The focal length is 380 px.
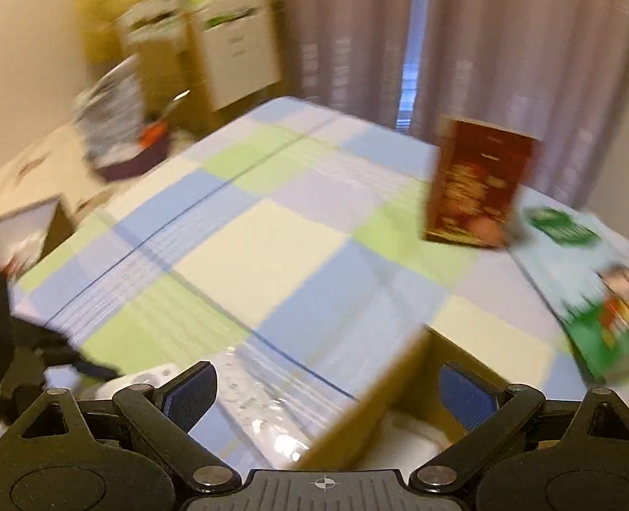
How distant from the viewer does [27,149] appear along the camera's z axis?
1.333 meters

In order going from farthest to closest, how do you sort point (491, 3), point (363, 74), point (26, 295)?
point (363, 74), point (491, 3), point (26, 295)

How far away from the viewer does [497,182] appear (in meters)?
0.384

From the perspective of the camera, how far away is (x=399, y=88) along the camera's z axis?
146.0 cm

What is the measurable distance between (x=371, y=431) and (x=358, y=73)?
1.571m

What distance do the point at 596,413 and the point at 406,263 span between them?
1.234 ft

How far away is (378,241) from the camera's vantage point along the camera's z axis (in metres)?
0.465

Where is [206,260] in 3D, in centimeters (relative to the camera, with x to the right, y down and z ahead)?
(-13.0, 0.5, 45.0)

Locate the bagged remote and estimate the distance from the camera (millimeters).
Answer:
(253, 401), 313 millimeters

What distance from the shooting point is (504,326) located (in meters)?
0.374

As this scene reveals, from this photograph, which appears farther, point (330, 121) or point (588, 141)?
point (588, 141)

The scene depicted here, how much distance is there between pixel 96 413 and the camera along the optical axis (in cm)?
7.1

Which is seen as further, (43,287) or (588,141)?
(588,141)

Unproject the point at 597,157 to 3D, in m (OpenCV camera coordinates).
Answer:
(1.010, -0.367, 1.065)

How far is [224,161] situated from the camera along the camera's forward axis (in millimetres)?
598

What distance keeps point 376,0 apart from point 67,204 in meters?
1.338

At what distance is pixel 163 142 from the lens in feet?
3.666

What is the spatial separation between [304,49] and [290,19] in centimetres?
16.6
